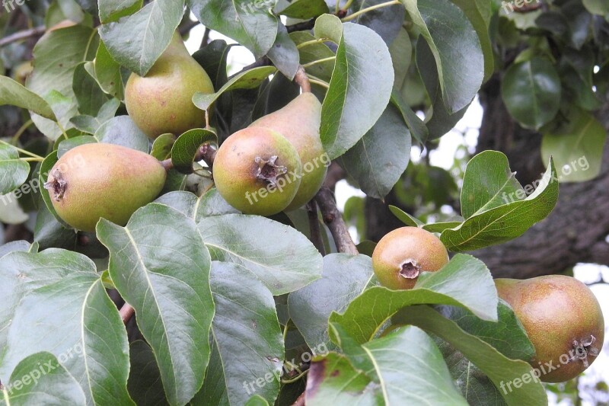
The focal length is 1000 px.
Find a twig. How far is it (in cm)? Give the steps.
Pixel: (335, 222)
Endpoints: (320, 189), (352, 254)
Apparent size = √((352 − 320)² + (254 − 189)²) = 72 px
True size ≈ 5.8 cm
Distance = focal length × true size ÷ apparent size = 1000 × 5.8 ÷ 72 = 80.6 cm
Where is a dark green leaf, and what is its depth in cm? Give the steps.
Pixel: (264, 252)
Endpoints: (199, 223), (320, 273)
Apparent size = √((320 − 199)² + (273 − 223)²) = 131 px
True size ≈ 9.0 cm
Distance = focal length × true size ÷ apparent size = 1000 × 9.0 ÷ 131 = 68.7 cm
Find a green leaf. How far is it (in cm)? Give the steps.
Pixel: (427, 290)
Endpoints: (330, 321), (491, 279)
Apparent size = √((491 − 330)² + (321 − 279)²) = 166 px
True size ≈ 10.1 cm
Distance = focal length × true size ÷ apparent size = 1000 × 10.1 ÷ 166 = 60.8 cm
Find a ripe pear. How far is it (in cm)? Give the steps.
Pixel: (103, 184)
Endpoints: (50, 193), (166, 174)
Apparent size = √((166 − 50)² + (193 − 174)²) = 118 px
True size ≈ 8.2 cm
Distance = focal length × true size ÷ apparent size = 1000 × 8.2 ÷ 118 = 69.5 cm
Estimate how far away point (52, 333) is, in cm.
62.3
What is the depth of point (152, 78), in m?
0.775
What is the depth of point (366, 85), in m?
0.734
